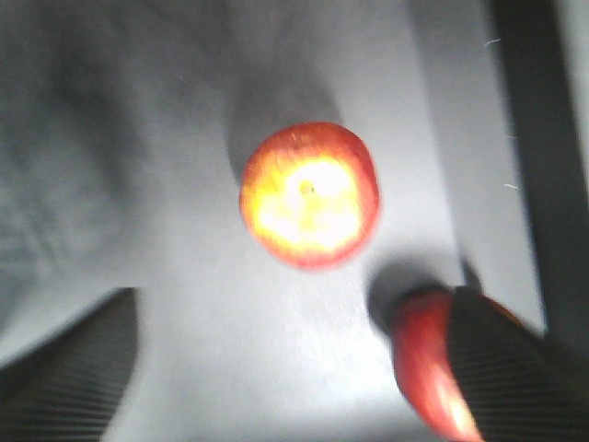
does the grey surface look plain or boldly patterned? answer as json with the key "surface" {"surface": "plain"}
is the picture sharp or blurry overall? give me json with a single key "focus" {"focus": "blurry"}
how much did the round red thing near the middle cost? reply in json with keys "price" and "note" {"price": null, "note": "can't tell the price from a photo"}
where's the red apple at (309,194) from the tool tip, lateral vertical and depth
In cm, please. Right by 0.4cm; up by 0.6cm; forward by 8.5cm.
